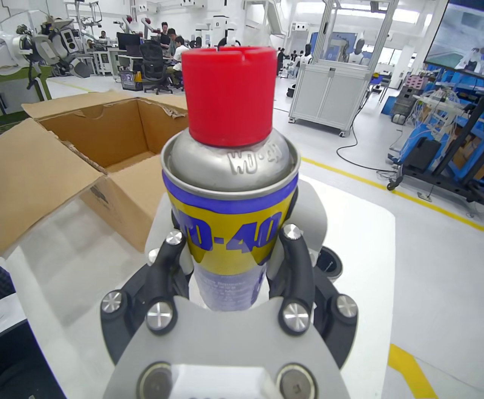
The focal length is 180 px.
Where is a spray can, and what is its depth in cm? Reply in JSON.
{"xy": [231, 169], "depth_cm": 6.7}
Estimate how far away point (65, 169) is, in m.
0.20
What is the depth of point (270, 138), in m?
0.07
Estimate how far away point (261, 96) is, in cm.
6.2
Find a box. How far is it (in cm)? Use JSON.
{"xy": [96, 147], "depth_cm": 43.5}
